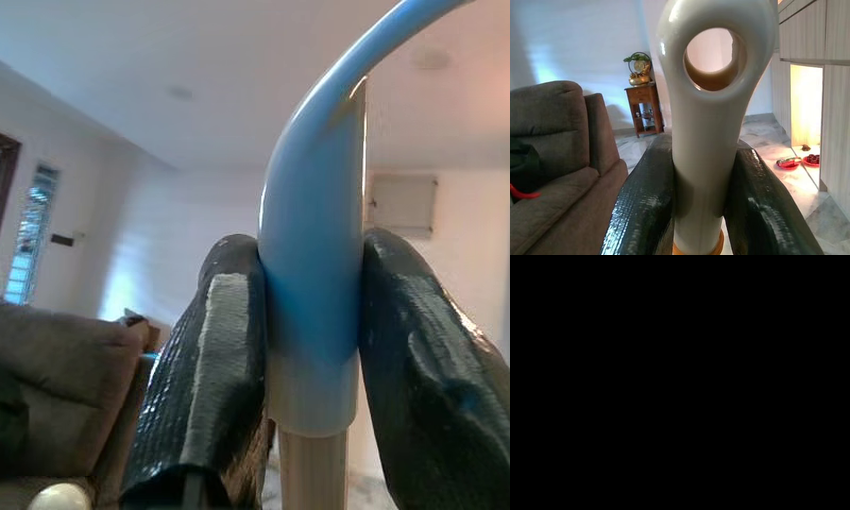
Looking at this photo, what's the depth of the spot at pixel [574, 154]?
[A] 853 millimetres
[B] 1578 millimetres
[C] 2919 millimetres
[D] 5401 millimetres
A
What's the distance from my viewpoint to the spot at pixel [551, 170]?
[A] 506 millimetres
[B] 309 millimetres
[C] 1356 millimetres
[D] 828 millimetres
D
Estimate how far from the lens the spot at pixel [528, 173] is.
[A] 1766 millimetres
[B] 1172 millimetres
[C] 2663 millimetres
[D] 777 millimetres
D
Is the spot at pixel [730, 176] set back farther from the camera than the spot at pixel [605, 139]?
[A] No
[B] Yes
A
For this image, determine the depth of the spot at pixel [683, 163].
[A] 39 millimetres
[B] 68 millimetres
B
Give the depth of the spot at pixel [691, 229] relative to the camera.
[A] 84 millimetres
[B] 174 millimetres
A
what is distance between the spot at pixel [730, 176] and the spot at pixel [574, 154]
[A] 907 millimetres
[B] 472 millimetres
A
